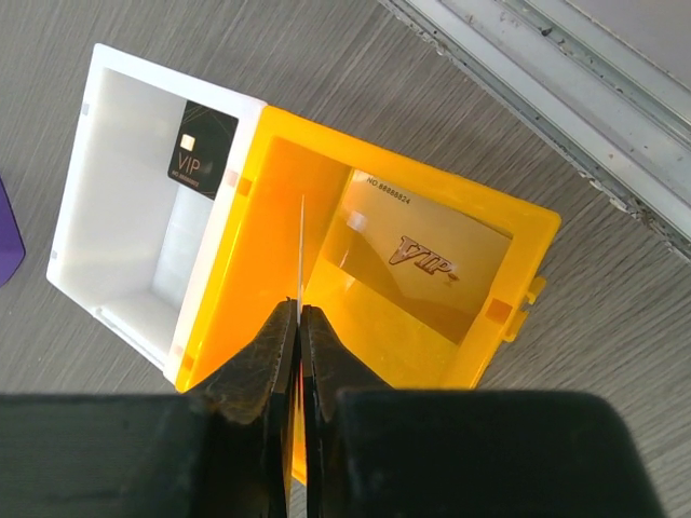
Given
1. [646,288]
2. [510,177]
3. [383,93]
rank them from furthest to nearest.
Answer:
[383,93]
[510,177]
[646,288]

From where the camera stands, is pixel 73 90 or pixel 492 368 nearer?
pixel 492 368

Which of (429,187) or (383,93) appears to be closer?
(429,187)

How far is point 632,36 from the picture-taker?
0.800ft

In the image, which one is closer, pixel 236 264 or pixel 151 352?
pixel 236 264

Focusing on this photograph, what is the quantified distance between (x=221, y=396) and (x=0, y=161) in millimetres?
493

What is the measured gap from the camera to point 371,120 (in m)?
0.255

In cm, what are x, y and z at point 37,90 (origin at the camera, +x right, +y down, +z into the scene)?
(-27.7, -15.2, 39.4)

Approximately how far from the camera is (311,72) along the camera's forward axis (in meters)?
0.269

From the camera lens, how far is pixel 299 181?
0.710ft

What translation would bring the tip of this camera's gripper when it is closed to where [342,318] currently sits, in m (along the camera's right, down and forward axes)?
(0.014, 0.016, 0.116)

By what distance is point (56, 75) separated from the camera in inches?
14.95

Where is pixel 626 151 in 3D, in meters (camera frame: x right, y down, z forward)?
(0.140, -0.054, 0.245)

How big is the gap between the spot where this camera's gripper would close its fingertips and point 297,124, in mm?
79

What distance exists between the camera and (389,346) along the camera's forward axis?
0.253m

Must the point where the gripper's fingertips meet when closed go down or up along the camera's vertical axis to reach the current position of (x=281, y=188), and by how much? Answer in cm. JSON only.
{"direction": "up", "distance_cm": 4.9}

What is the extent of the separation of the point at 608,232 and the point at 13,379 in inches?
20.58

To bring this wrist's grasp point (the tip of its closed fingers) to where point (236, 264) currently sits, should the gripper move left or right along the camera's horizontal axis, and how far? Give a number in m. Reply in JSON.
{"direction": "left", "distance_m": 0.033}

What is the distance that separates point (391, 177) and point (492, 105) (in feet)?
0.297

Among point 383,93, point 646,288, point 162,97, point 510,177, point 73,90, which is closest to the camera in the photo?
point 646,288

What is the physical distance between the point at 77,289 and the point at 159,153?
3.97 inches

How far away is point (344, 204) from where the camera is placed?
242 millimetres

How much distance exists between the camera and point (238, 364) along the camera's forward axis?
0.298 feet

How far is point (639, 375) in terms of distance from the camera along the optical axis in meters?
0.208

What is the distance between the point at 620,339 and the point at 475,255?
0.070 m

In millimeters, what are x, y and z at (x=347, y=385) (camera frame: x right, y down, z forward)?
(0, 22, 82)

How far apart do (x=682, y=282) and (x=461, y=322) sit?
3.46 inches
